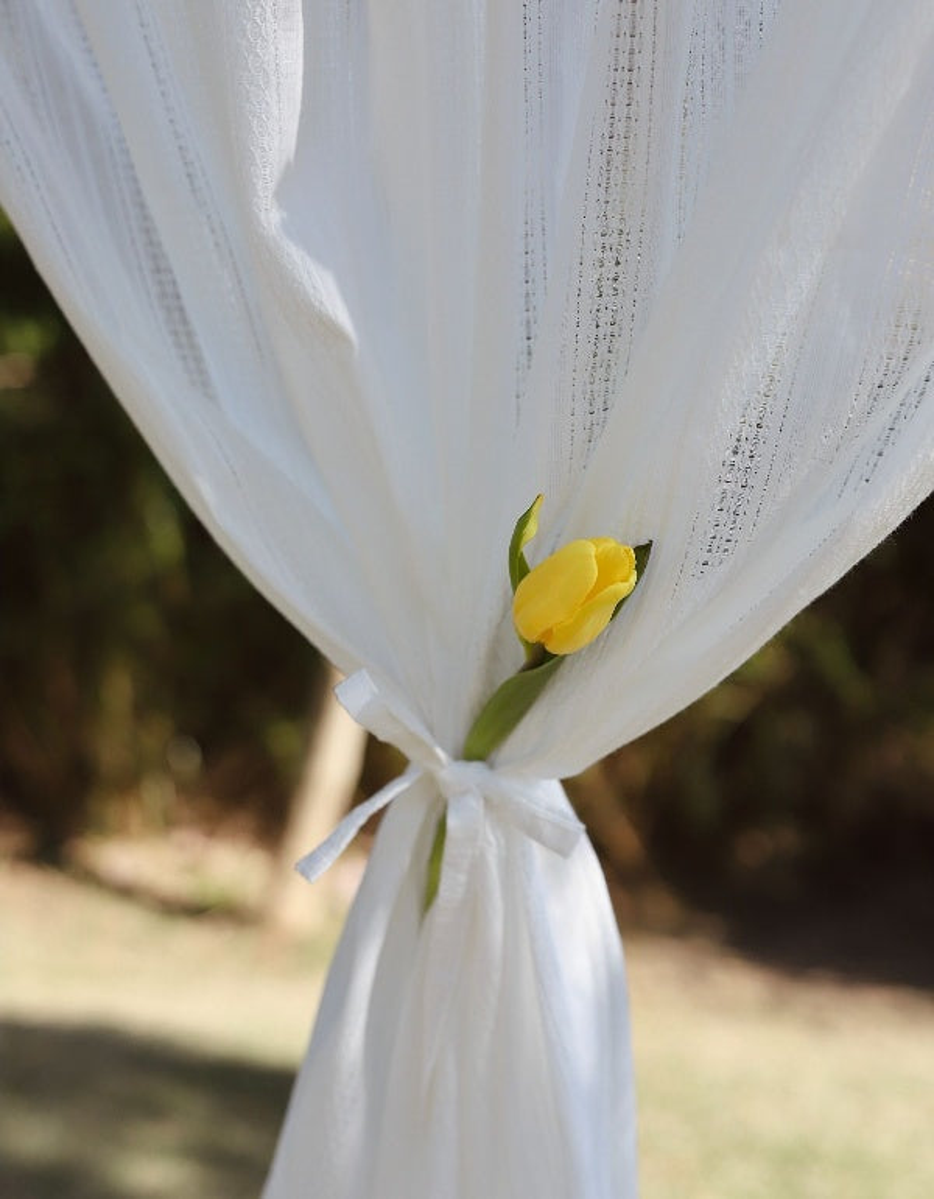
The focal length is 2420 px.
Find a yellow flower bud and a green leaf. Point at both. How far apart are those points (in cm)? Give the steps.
Yellow flower bud: pixel (573, 594), depth ≈ 101.5 cm
Green leaf: pixel (506, 709), depth ≈ 107.3 cm
Difference in the image plane ≈ 5.8 cm
Depth difference = 107.3 - 101.5 = 5.8 cm
Distance = √(difference in the image plane² + depth difference²) = √(5.8² + 5.8²) = 8.2 cm
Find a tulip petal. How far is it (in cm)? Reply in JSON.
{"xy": [554, 590], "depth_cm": 101.9}
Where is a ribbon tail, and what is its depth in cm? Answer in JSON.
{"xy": [352, 827], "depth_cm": 107.1}
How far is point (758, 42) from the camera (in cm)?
102.7
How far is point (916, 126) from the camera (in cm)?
98.8
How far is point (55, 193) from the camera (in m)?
1.114
